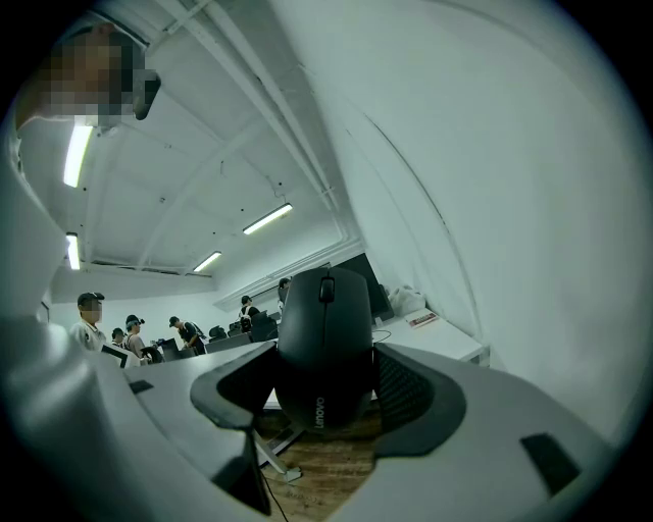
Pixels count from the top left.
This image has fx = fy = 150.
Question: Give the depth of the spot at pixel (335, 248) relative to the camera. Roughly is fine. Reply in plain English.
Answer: The distance from the camera to the spot at pixel (335, 248) is 3.6 m.

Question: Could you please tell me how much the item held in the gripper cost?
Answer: I can't tell from the photo.

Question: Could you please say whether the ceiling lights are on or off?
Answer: They are on.

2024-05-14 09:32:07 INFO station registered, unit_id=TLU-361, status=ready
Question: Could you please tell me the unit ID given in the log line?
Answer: TLU-361

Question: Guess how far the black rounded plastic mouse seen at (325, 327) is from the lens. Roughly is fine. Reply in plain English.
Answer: The black rounded plastic mouse seen at (325, 327) is at a depth of 0.1 m.

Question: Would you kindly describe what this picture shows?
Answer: A fisheye view from a gripper shows a dark Lenovo computer mouse between its two black jaws, with white walls, ceiling lights and several people at desks in the background.

